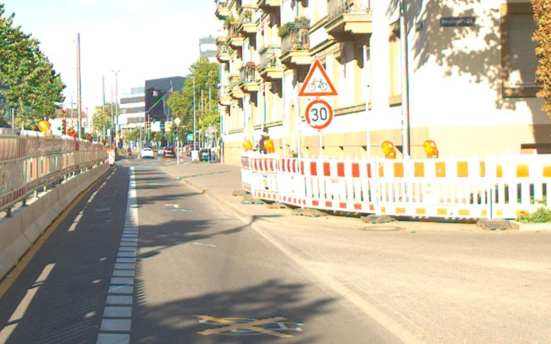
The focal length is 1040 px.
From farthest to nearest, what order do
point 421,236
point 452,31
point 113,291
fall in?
point 452,31 → point 421,236 → point 113,291

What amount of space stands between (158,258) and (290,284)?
2.89 m

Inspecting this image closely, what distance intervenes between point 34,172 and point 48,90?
3730cm

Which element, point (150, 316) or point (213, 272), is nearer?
point (150, 316)

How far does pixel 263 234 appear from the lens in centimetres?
1809

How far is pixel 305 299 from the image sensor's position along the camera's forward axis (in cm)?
1058

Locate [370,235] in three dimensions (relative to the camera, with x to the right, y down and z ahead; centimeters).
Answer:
(147, 95, 1662)

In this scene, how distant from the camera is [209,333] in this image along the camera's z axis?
8607 mm

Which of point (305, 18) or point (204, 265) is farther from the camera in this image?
point (305, 18)

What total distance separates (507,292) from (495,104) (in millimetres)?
14093

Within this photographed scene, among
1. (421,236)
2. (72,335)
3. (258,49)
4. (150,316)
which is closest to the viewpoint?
(72,335)

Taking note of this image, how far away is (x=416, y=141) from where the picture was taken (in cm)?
2520

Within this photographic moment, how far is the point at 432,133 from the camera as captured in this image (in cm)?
2402

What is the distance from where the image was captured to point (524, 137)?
24.3 metres

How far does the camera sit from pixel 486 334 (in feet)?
27.8

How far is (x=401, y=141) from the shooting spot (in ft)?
87.7

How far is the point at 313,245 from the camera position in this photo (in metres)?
15.6

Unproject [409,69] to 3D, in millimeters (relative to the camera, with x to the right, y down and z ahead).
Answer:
(3250, -2402, 25850)

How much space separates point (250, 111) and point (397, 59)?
120 feet

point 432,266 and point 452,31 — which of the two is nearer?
point 432,266

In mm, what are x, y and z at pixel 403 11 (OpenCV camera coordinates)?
(3026, -3664, 25223)

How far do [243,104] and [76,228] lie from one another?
167 feet

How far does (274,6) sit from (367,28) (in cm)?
1897
